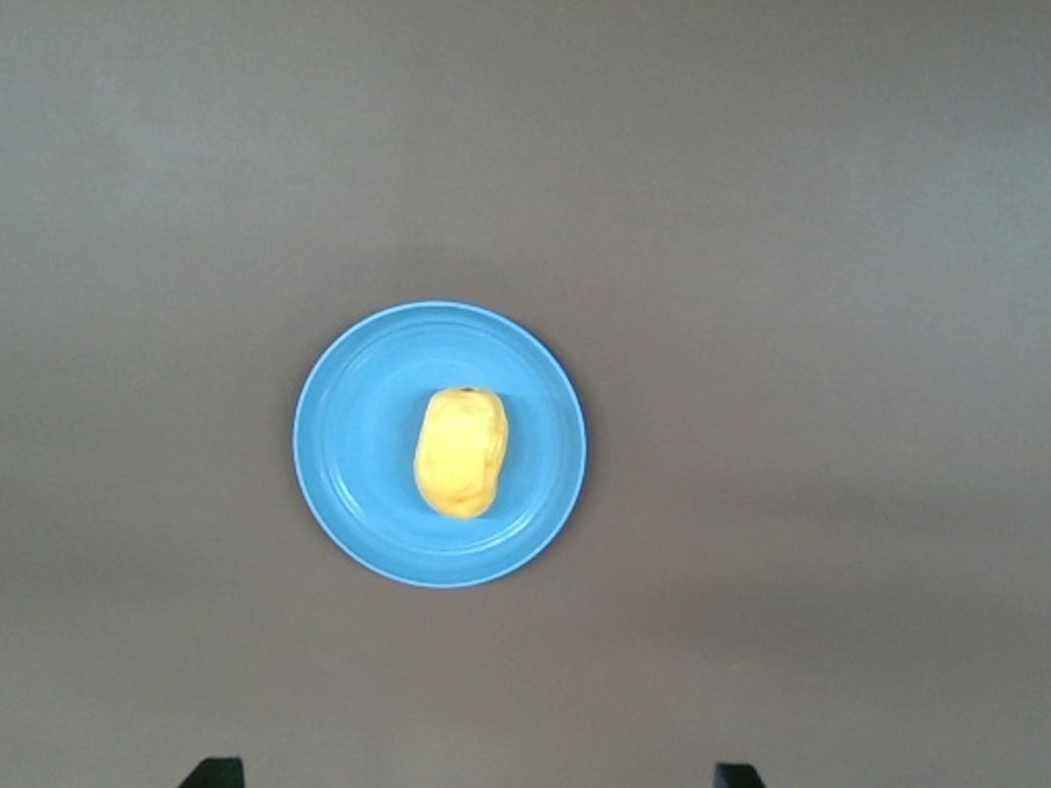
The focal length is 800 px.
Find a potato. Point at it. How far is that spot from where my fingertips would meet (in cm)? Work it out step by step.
Where the fingertips would meet: at (487, 780), depth: about 16.4 cm
Potato: at (463, 431), depth: about 51.4 cm
Forward = object depth - fingertip depth = 51.4 - 16.4 = 35.0 cm
Right of the fingertips: about -3.8 cm
Down from the fingertips: about -9.8 cm
Distance = sqrt(forward^2 + right^2 + down^2) = sqrt(35.0^2 + (-3.8)^2 + (-9.8)^2) = 36.5 cm
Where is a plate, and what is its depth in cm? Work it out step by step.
Location: (367, 389)
Edges: (295, 445), (585, 445)
Size in pixels = 585 - 295 = 290 px
True size: about 19.9 cm
Depth = focal length * true size / size in pixels = 800 * 19.9 / 290 = 54.9 cm
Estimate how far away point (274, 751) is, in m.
0.63
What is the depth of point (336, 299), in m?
0.54
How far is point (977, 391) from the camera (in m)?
0.56
